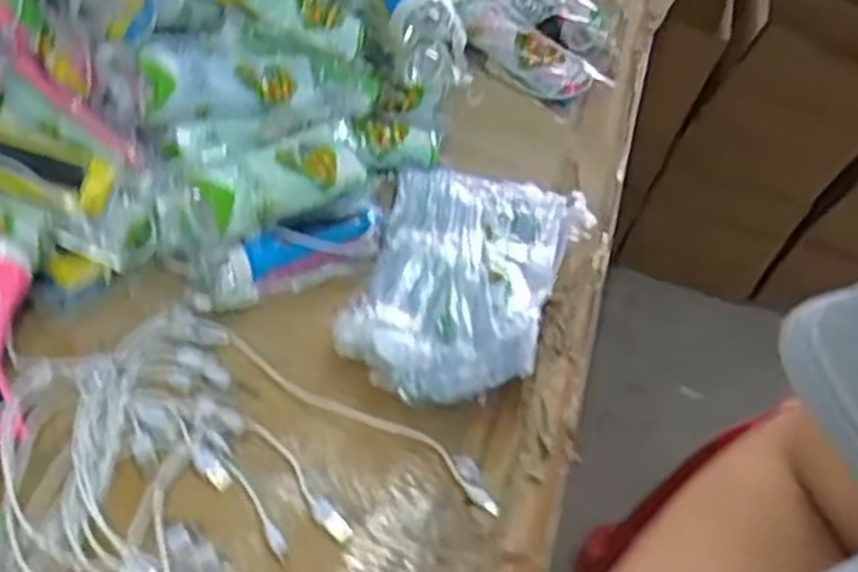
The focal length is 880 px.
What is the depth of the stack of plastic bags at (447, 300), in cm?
72.2
